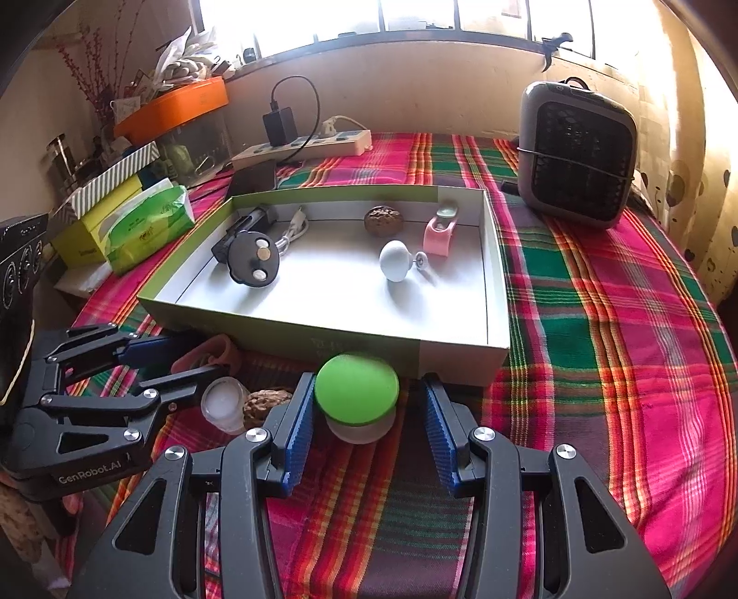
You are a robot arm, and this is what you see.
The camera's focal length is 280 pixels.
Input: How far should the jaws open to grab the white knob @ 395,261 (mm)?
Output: 22 millimeters
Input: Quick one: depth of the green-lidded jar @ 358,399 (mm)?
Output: 103 millimeters
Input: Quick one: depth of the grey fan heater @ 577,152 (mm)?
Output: 164 millimeters
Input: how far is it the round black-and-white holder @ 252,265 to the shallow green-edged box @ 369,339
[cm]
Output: 11.8 centimeters
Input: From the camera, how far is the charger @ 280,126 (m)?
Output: 0.391 meters
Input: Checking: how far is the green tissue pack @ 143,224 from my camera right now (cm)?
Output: 26.5 centimeters
